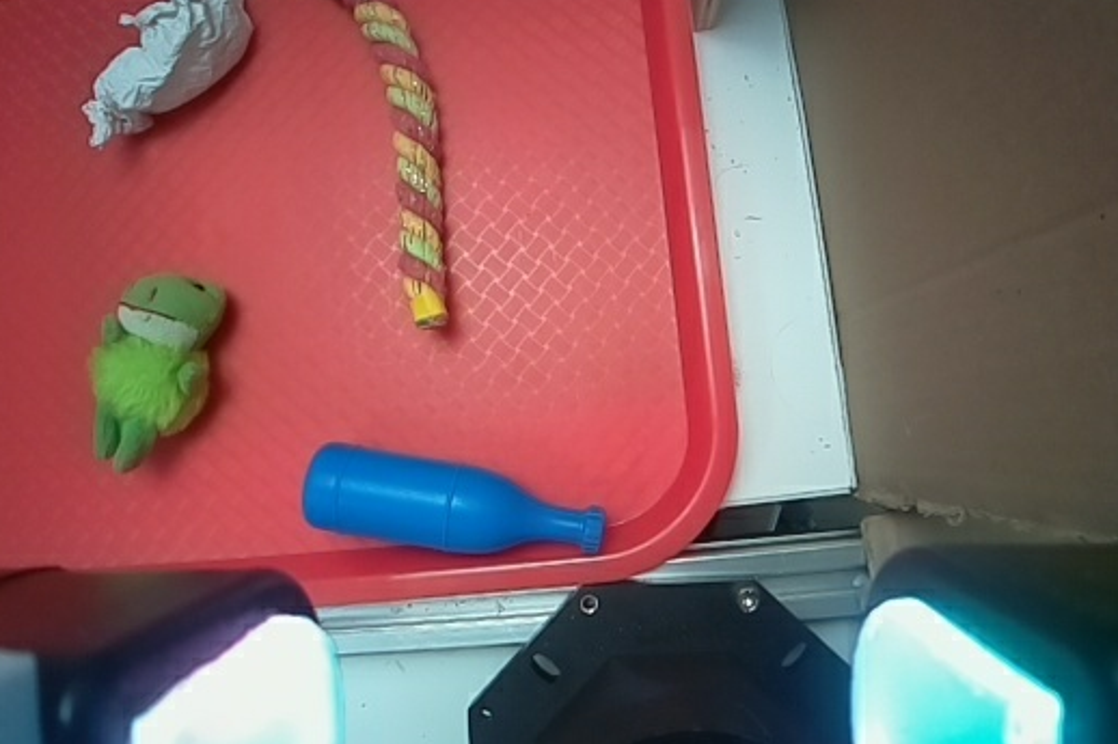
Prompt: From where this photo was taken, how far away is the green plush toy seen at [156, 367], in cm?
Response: 26.0 centimeters

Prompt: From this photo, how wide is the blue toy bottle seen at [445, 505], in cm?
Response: 3.3 centimeters

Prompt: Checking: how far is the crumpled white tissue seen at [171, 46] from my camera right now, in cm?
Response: 26.9 centimeters

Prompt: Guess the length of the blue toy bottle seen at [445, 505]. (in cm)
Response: 11.2 centimeters

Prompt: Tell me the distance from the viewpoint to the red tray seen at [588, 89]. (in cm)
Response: 29.6 centimeters

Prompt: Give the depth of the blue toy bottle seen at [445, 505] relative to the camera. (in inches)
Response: 10.2 inches

